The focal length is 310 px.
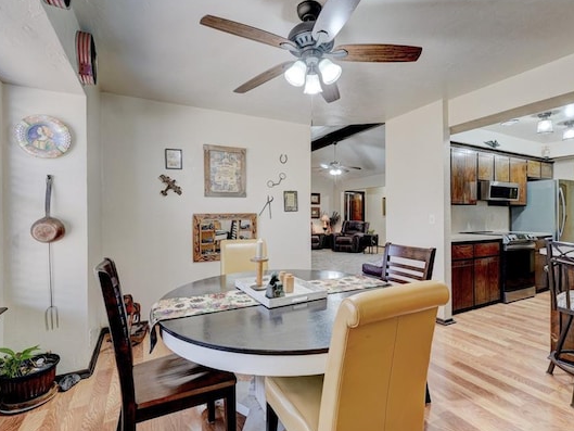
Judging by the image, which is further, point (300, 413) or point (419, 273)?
point (419, 273)

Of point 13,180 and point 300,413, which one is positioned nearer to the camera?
point 300,413

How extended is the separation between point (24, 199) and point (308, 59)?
2109 mm

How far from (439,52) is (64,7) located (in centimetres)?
230

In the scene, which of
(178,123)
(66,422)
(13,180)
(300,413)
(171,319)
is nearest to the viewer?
(300,413)

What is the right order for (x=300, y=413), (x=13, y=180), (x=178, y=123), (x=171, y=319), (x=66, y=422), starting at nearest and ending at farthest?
(x=300, y=413) → (x=171, y=319) → (x=66, y=422) → (x=13, y=180) → (x=178, y=123)

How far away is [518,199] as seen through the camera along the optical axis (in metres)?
4.63

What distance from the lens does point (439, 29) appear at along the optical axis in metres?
2.00

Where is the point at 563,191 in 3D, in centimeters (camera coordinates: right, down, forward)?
(429, -37, 456)

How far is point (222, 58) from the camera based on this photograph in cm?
245

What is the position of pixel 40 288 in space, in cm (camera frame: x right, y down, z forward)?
(-169, 50, 228)

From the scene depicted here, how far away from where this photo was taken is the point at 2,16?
4.80ft

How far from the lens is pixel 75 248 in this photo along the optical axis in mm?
2382

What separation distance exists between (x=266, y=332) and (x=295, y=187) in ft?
10.1

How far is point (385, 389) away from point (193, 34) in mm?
2312

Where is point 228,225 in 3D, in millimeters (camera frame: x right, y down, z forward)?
(-682, 116, 3777)

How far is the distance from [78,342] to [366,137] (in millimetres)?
6400

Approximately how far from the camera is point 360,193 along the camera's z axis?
11588 mm

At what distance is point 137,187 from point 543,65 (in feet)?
12.8

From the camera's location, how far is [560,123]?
4069 millimetres

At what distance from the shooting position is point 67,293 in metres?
2.36

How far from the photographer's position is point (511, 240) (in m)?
3.87
